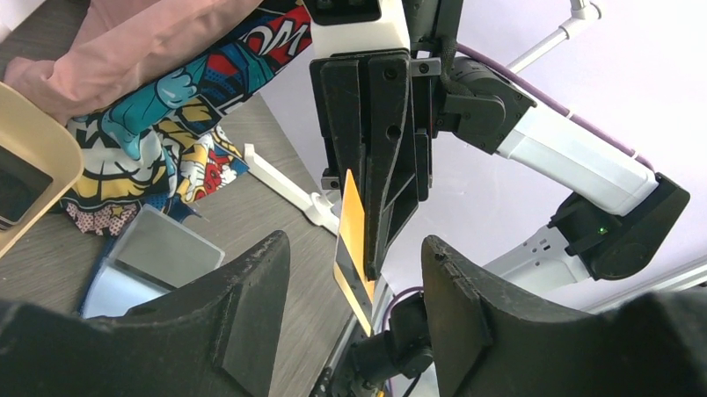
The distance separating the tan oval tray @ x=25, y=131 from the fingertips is thirty centimetres.
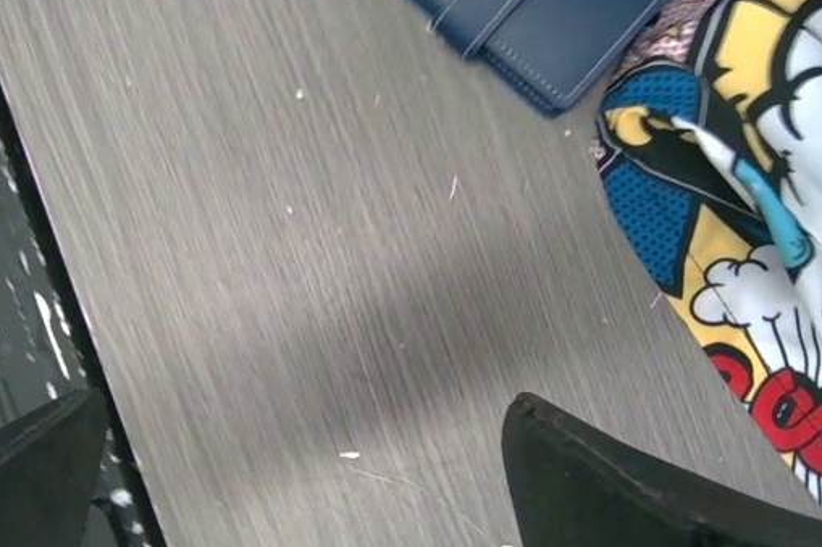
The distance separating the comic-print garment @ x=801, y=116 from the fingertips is twenty-two centimetres.
